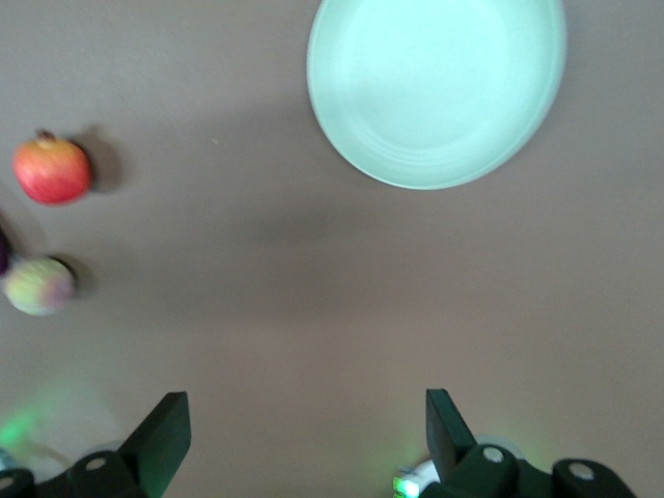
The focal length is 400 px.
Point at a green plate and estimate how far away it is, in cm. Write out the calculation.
Position in the image: (436, 84)
Opposite edges: (309, 94), (556, 94)
Size in the image = 556 - 309 = 247 px
Actual size ≈ 22.5 cm
Distance from the camera = focal length * actual size / size in the image = 400 * 22.5 / 247 = 36.4 cm
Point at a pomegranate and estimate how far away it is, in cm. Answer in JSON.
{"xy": [52, 171], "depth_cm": 44.9}
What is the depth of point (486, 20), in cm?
35.0
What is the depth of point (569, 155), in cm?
39.1
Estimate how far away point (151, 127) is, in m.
0.461
